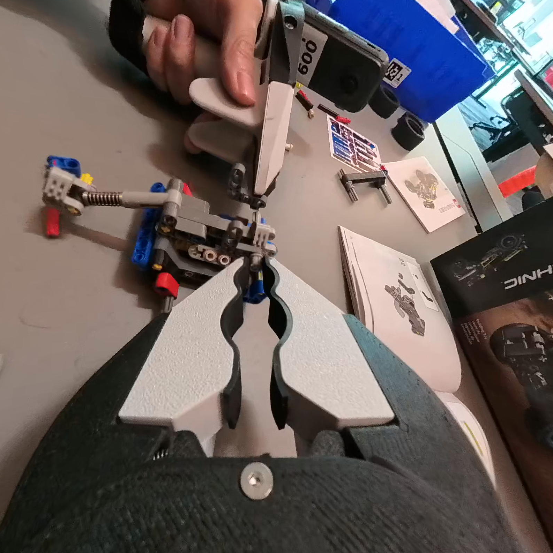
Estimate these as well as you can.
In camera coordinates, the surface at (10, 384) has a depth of 4.0 inches.
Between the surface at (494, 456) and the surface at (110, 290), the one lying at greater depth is the surface at (494, 456).
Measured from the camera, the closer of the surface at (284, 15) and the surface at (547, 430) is the surface at (284, 15).
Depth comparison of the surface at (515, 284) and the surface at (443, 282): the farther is the surface at (443, 282).
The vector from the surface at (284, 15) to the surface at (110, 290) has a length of 7.1 inches.
